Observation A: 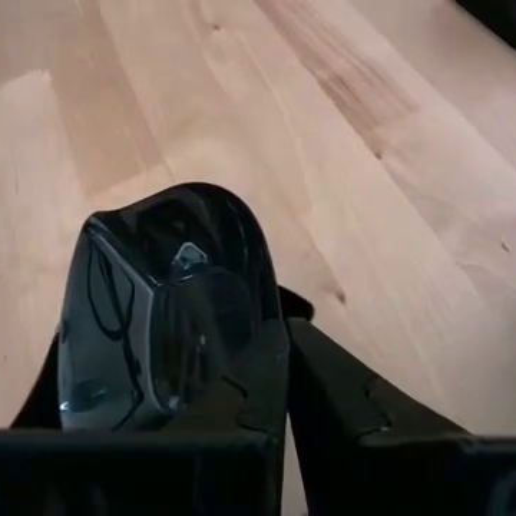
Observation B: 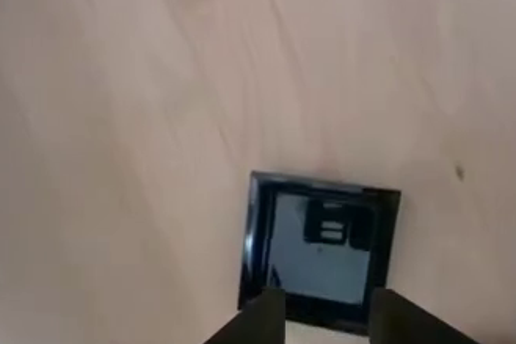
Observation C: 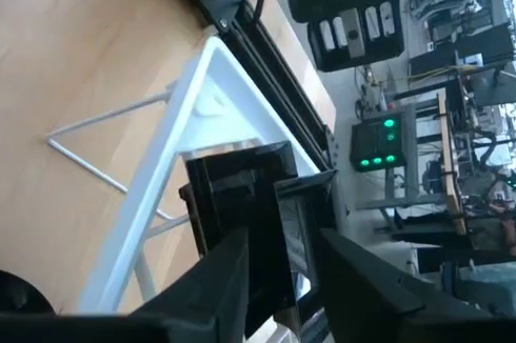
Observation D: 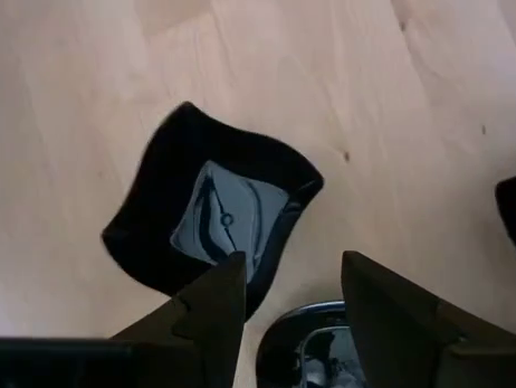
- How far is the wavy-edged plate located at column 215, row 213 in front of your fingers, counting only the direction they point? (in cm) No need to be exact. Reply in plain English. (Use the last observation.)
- Around 9 cm forward.
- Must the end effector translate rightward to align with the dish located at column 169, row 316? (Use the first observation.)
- nope
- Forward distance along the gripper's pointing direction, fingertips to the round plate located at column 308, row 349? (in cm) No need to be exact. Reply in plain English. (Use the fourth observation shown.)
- Estimated 5 cm.
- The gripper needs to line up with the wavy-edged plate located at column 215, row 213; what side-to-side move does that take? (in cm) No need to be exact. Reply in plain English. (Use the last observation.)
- Around 3 cm to the left.
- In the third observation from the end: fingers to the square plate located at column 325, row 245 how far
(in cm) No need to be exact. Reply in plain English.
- Roughly 11 cm.
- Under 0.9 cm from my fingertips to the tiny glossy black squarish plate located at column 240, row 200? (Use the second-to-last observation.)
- nope
